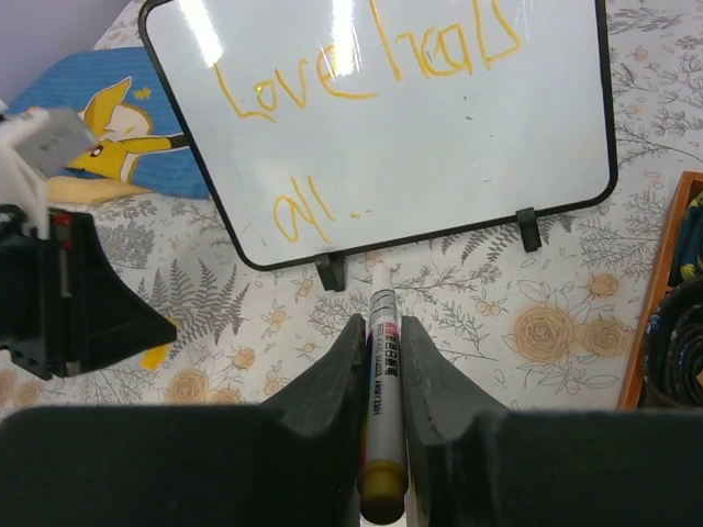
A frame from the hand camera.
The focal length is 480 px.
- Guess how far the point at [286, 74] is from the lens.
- It's 0.333 m away.
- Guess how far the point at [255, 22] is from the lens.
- It's 0.321 m away.
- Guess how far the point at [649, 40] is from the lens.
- It's 0.415 m away.
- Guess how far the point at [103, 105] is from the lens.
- It's 0.650 m away.
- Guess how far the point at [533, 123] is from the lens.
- It's 0.312 m away.
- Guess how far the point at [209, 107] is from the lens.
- It's 0.355 m away.
